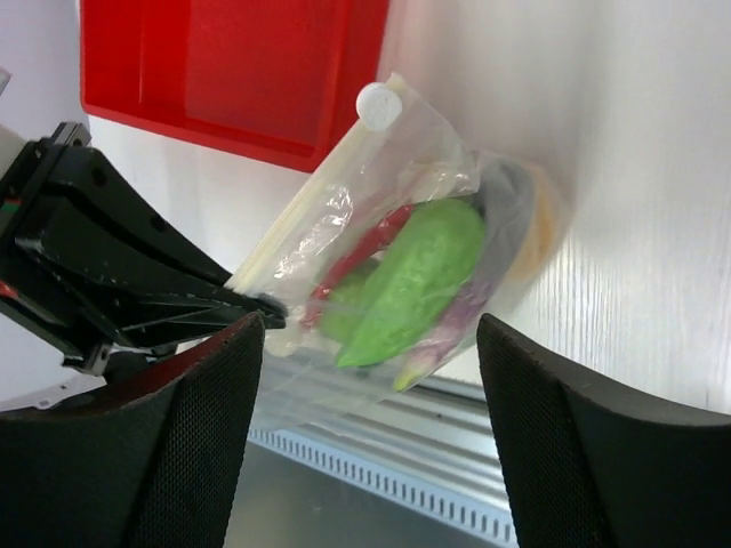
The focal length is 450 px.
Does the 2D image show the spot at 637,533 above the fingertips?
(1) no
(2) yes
1
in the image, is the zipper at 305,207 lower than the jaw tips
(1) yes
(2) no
2
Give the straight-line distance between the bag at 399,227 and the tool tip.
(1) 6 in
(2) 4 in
2
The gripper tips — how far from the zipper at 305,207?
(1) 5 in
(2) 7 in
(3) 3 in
3
